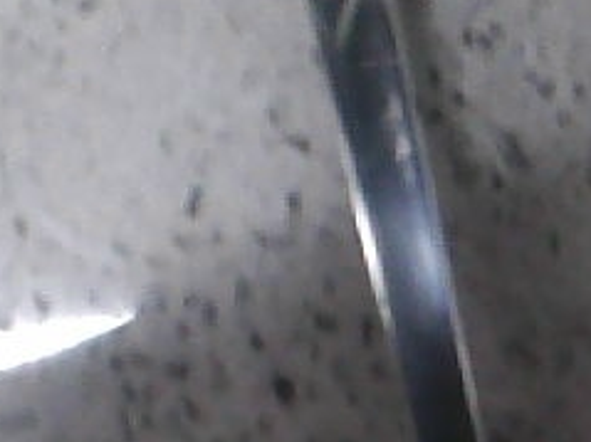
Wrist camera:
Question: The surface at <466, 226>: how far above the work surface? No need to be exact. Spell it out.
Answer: zero centimetres

